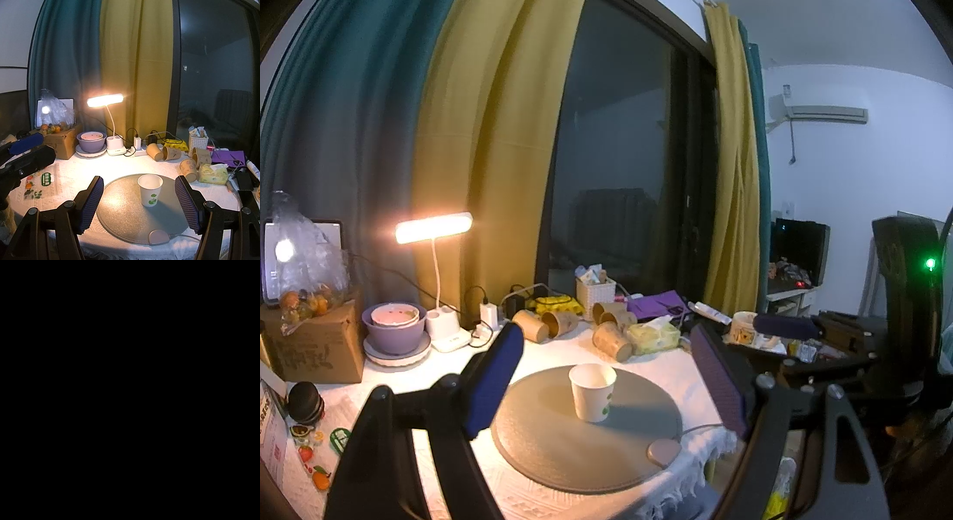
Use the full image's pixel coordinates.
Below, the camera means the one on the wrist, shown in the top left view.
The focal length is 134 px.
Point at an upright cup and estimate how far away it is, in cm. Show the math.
Pixel: (149, 193)
Endpoints: (140, 192), (161, 188)
Apparent size = sqrt((161 - 140)**2 + (192 - 188)**2) = 21 px
Real size ~ 5.9 cm
Depth = focal length * real size / apparent size = 134 * 5.9 / 21 = 37.6 cm
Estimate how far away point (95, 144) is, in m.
0.65
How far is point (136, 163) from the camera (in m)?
0.63
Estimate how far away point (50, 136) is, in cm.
54.3
